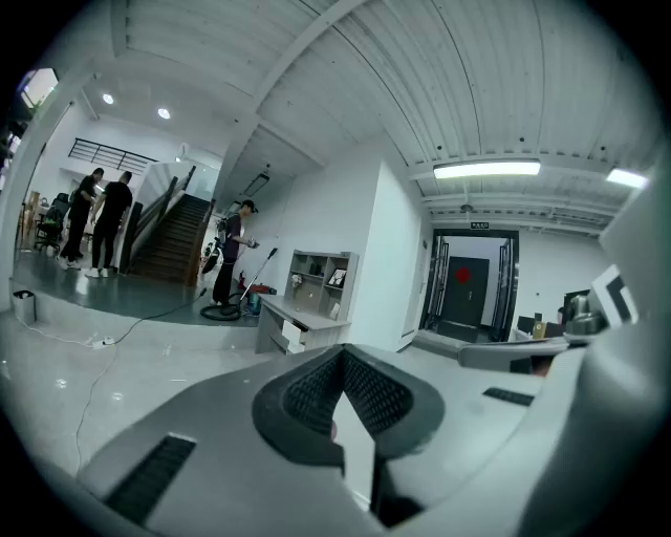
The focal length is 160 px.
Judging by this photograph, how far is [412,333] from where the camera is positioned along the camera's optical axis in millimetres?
2895

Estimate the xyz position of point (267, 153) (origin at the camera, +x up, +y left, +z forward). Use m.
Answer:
(1.944, 1.206, 2.230)

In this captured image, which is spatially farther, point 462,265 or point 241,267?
point 241,267

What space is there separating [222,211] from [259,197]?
2.109 metres

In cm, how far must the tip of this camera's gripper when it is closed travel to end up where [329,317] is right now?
133.4

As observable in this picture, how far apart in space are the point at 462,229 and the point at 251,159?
4565 mm

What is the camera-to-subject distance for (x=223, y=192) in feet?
12.396

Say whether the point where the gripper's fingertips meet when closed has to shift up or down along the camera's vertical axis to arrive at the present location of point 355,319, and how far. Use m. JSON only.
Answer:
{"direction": "down", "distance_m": 0.419}

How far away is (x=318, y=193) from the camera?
6.971ft

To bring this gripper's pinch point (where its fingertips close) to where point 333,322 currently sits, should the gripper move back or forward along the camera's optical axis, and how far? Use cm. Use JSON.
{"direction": "forward", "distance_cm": 114.4}

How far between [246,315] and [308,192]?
6.764 ft

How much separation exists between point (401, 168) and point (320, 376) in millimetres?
2397

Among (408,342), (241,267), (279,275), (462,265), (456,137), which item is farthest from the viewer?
(241,267)

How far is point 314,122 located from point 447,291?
4189 mm

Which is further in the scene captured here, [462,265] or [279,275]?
[462,265]

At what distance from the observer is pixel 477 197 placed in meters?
1.848

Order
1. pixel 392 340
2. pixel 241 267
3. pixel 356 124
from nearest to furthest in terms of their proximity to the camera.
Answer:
pixel 356 124 < pixel 392 340 < pixel 241 267

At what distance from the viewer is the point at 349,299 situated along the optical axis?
1377 millimetres

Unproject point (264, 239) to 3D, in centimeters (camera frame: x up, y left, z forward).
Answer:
(58.3, 155.4, 313.1)

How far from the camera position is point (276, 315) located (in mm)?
1748

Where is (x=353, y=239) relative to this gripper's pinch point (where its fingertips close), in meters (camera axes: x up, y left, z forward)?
(0.322, -0.140, 1.402)

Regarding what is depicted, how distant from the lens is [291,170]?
2.653 m

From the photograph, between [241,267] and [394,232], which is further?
[241,267]

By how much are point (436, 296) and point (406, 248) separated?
2064 millimetres

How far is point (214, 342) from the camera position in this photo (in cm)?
137.9

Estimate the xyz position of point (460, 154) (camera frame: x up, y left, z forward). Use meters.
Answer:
(1.374, -1.487, 1.393)

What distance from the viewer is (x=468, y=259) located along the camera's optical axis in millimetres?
3187
